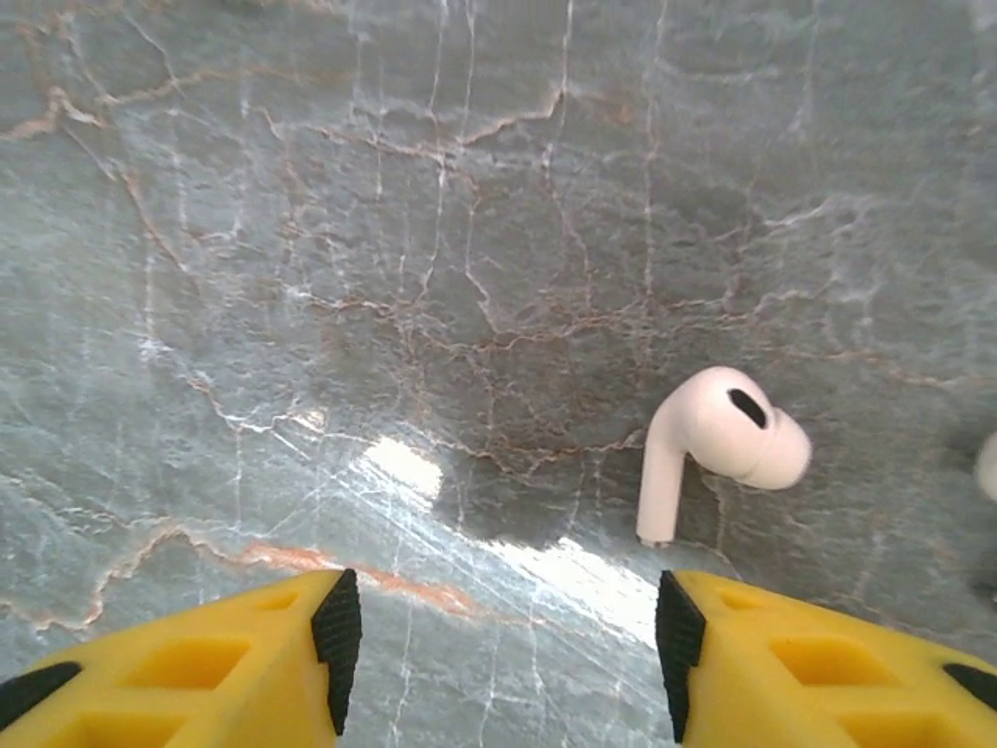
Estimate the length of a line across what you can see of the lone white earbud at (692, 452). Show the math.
Actual size ≈ 2.6 cm
Edges: (640, 477), (783, 411)
Apparent size = √((783 - 640)² + (477 - 411)²) = 157 px
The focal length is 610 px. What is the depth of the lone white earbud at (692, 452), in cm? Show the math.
Depth = focal length · actual size / apparent size = 610 · 2.6 / 157 = 10.1 cm
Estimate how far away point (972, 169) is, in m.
0.09
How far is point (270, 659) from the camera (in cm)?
6.3
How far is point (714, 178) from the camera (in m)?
0.10
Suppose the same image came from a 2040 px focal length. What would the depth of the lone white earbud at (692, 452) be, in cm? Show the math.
Depth = focal length · actual size / apparent size = 2040 · 2.6 / 157 = 33.8 cm
